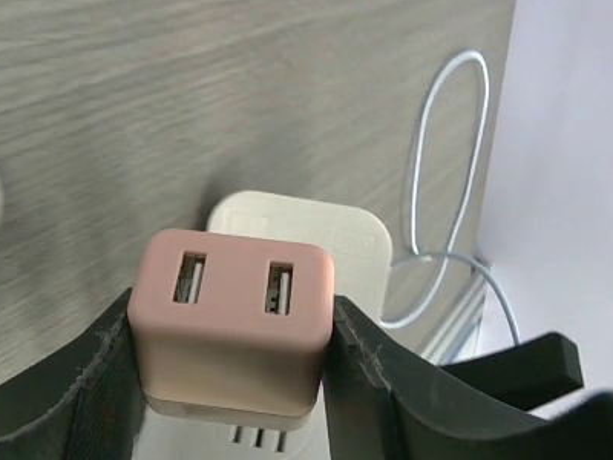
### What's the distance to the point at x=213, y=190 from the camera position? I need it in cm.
Around 22.0 centimetres

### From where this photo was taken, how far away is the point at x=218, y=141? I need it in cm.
Around 21.5 centimetres

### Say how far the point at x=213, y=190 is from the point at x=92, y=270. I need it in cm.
Around 5.9 centimetres

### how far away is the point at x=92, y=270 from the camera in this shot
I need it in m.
Around 0.178 metres

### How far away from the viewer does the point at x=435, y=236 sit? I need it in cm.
Around 47.7 centimetres

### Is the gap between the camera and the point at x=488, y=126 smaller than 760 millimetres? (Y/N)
Y

